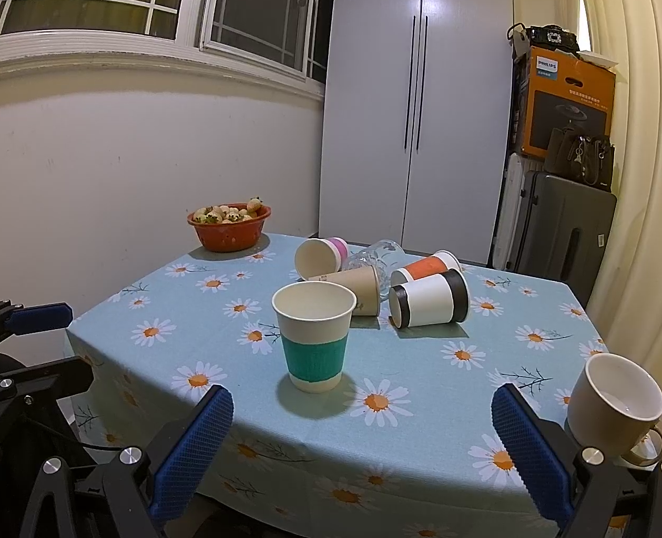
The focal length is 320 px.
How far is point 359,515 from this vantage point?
0.837ft

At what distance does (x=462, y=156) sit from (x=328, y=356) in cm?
156.8

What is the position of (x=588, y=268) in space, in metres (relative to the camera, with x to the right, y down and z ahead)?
(1.029, -0.030, 1.001)

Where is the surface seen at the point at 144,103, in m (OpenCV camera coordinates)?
(-0.512, -0.458, 0.689)

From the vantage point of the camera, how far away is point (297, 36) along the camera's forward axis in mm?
1350

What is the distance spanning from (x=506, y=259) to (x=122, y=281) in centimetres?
159.4

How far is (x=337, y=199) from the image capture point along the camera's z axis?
1.853 meters

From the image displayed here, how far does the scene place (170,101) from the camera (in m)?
0.771

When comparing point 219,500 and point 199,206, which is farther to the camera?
point 199,206

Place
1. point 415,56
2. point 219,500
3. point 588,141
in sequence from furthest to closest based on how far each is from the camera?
point 415,56 → point 588,141 → point 219,500

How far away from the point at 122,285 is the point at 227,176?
0.561m

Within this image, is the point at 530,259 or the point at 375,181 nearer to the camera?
the point at 530,259

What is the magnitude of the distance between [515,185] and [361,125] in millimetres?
867

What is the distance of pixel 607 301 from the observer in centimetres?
91.3

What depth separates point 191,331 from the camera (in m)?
0.390

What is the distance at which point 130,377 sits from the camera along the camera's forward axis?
31.1cm

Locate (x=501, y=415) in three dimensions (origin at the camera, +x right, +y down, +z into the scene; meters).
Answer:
(0.058, 0.050, 0.092)

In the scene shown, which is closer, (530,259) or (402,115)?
(530,259)

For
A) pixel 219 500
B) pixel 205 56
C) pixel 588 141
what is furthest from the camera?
pixel 588 141

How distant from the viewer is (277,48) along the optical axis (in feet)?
4.092

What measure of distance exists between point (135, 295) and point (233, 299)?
184 mm

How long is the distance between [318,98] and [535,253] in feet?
4.523

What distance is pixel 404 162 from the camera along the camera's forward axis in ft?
5.403
